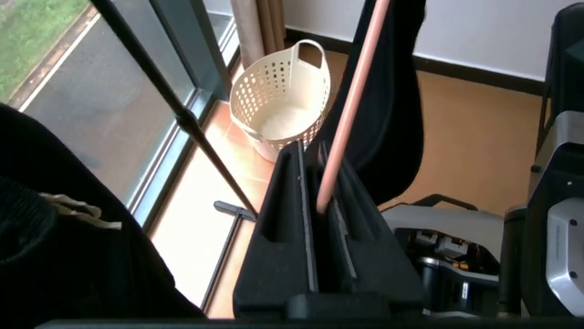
(1) The surface at (224,124) or the surface at (538,285), which one's closer? Reply in plain English.
Solution: Of the surface at (538,285) and the surface at (224,124), the lower depth value goes to the surface at (538,285).
(2) depth from camera for the surface at (251,82)
Reply in plain English.
Solution: The z-distance from the camera to the surface at (251,82) is 4.2 feet.
(3) The surface at (457,140) and the surface at (251,82): distance? Reply in plain English.
Solution: The straight-line distance between the surface at (457,140) and the surface at (251,82) is 3.2 feet.
(4) Could you tell me how far apart the surface at (224,124) and the surface at (538,285) really are? Reply in plain English.
Solution: The surface at (538,285) lies at a distance from the surface at (224,124) of about 4.4 feet.
(5) What depth does the camera see the surface at (213,182) at? Reply in plain English.
Solution: From the lens, the surface at (213,182) is about 4.5 feet away.
